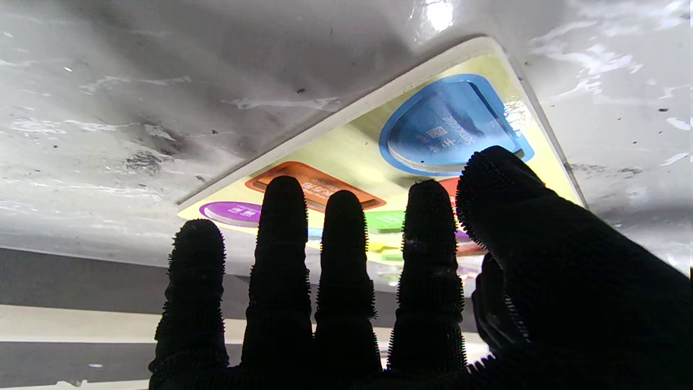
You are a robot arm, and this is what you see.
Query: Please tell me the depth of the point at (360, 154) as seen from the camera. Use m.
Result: 0.108 m, roughly.
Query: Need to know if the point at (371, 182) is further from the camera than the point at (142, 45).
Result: Yes
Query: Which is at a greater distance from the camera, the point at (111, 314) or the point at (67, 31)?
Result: The point at (111, 314) is deeper.
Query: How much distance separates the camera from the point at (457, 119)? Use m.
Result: I'd estimate 0.087 m.
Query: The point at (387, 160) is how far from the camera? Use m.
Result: Roughly 0.111 m from the viewpoint.
